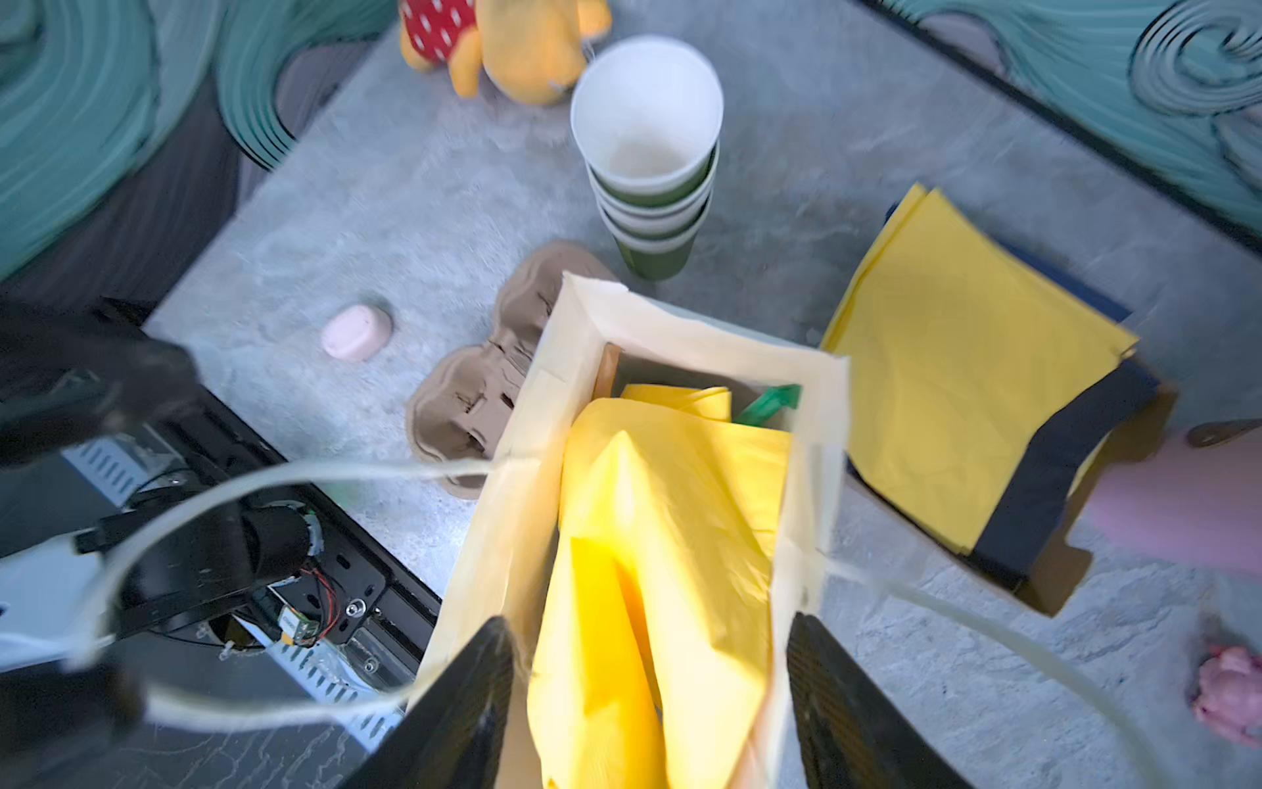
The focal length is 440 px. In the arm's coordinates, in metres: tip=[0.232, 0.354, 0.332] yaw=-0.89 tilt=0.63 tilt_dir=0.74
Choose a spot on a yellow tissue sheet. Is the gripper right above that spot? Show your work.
Yellow tissue sheet: at (975, 349)
Going straight down, the gripper lands at: (653, 558)
Offset right in the image ≈ 0.258 m
Offset up in the image ≈ 0.119 m
Image right, in the arm's axes = (cos(yaw), sin(yaw)) = (cos(-0.89), sin(-0.89)) = (0.629, -0.777)
Image up, in the arm's axes = (-sin(yaw), cos(yaw)) = (0.777, 0.629)
Move = offset right × image right + offset up × image up = 0.258 × (0.629, -0.777) + 0.119 × (0.777, 0.629) = (0.255, -0.126) m
New position = tip + move = (0.232, 0.354) + (0.255, -0.126) = (0.487, 0.228) m
Distance to move = √(0.255² + (-0.126)²) = 0.284 m
Lined up (within 0.02 m)? 0.284 ≥ 0.02, so no
